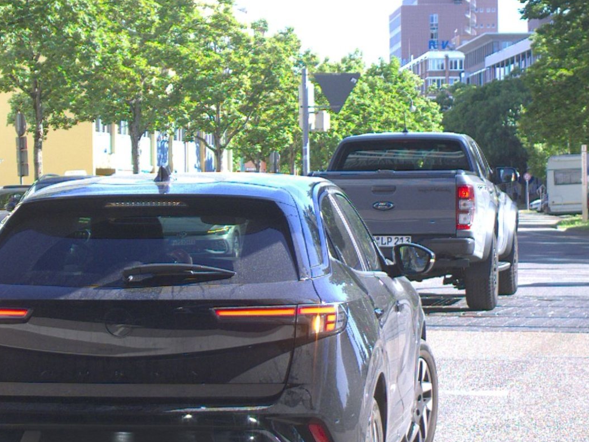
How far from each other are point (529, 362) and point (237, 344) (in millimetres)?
8175

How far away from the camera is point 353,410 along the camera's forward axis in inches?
266

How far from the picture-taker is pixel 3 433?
276 inches

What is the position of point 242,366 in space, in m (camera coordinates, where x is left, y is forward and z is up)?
(0.19, 6.86, -0.51)

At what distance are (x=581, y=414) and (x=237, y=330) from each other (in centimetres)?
584

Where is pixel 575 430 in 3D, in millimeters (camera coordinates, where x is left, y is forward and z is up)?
(-1665, 11603, -1236)

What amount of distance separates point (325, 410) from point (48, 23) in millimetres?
44126

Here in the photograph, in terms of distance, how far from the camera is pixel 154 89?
5819cm

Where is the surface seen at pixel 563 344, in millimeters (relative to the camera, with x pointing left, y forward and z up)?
(-2186, 15901, -996)

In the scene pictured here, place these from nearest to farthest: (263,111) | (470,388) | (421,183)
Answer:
(470,388)
(421,183)
(263,111)

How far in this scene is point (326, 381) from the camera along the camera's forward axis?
6727 millimetres

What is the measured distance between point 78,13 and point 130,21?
24.5 ft

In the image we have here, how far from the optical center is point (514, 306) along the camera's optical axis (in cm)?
2063

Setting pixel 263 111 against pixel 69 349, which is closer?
pixel 69 349

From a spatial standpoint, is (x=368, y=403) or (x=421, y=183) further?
(x=421, y=183)

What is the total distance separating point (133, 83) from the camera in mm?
58429

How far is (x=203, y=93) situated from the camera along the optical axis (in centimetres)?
7081

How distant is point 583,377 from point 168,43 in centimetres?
4301

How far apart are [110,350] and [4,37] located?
41.6m

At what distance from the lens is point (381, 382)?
687 centimetres

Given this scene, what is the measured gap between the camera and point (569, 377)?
548 inches

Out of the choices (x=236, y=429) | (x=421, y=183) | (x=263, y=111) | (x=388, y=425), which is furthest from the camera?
(x=263, y=111)

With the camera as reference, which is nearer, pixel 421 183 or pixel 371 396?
pixel 371 396
